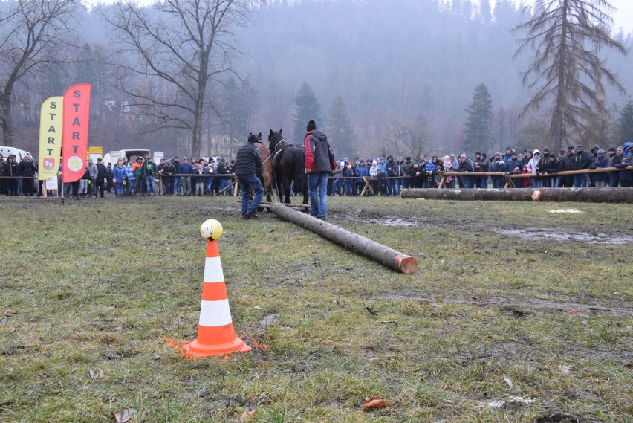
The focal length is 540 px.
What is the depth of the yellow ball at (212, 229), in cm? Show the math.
Opposite edges: (199, 229), (223, 229)
Real span ~ 16.6 cm
Span in pixels = 223 - 199 = 24 px
Depth = focal length * real span / span in pixels = 540 * 16.6 / 24 = 373.5 cm
